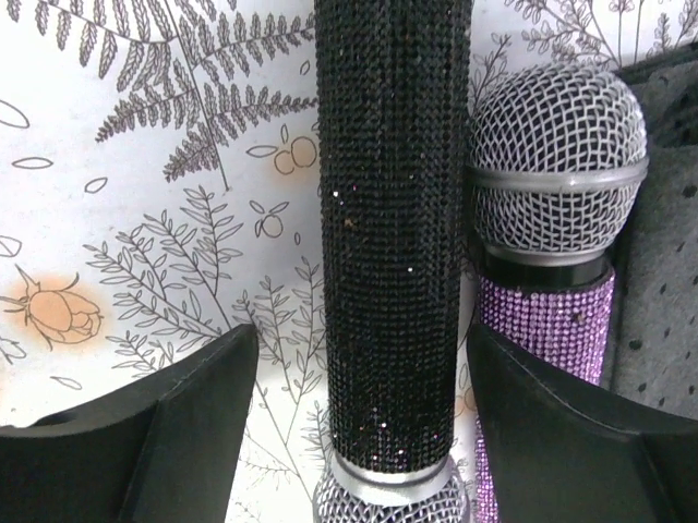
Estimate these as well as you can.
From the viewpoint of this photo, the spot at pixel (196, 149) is 134 mm away.
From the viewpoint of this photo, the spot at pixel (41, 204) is 128 mm away.
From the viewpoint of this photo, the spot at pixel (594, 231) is 119 mm away.
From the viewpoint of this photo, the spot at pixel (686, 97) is 139 mm away.
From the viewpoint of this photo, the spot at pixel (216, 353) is 112 mm away.
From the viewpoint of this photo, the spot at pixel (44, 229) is 130 mm away.
